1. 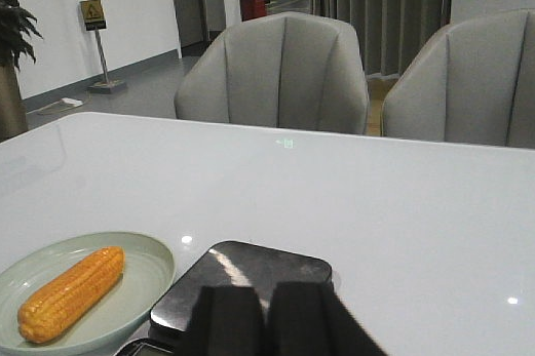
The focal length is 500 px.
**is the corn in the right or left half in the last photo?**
left

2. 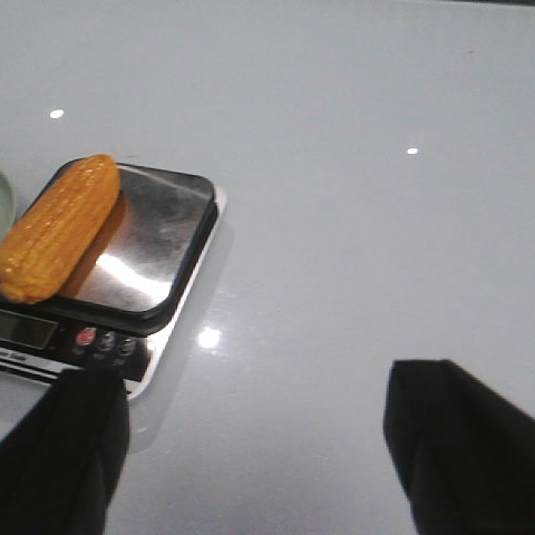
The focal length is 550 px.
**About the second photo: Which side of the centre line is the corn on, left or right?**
left

